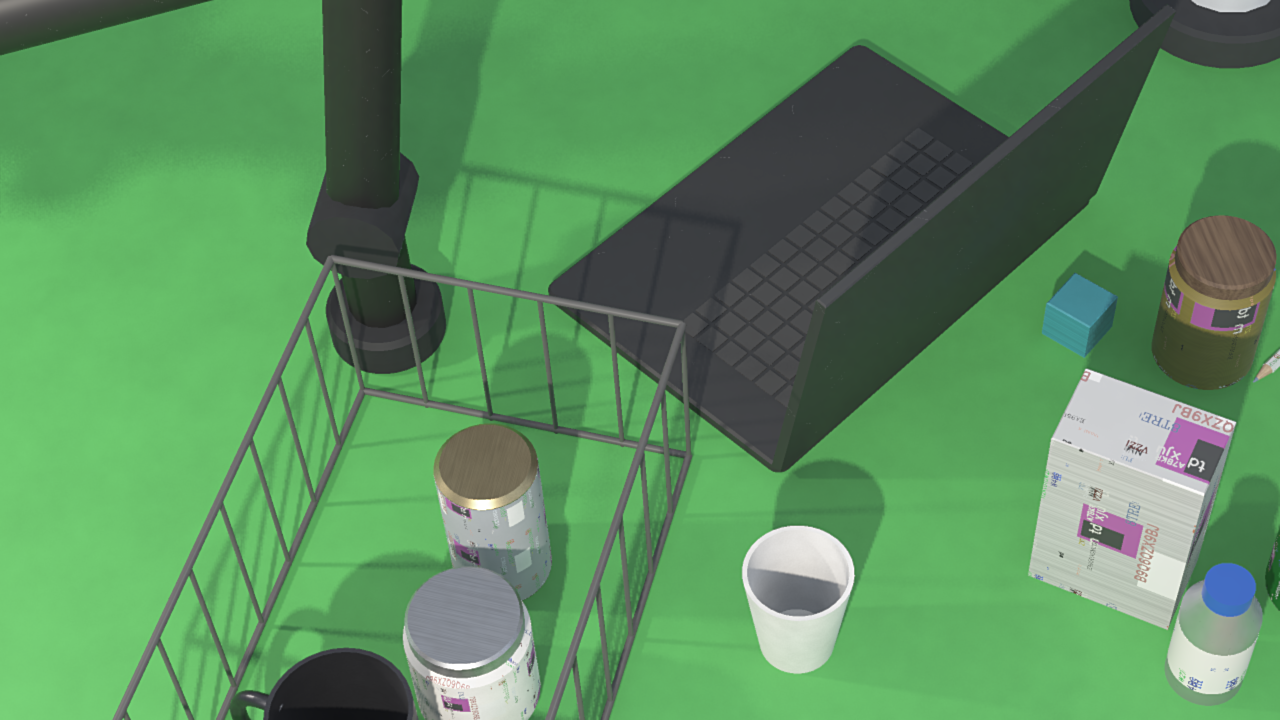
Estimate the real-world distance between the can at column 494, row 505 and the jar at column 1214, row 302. ~50 cm
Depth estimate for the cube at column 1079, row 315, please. ~157 cm
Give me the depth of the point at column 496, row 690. ~138 cm
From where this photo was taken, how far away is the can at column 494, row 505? ~140 cm
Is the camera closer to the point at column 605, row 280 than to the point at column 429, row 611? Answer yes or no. no
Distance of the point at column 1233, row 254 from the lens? ~150 cm
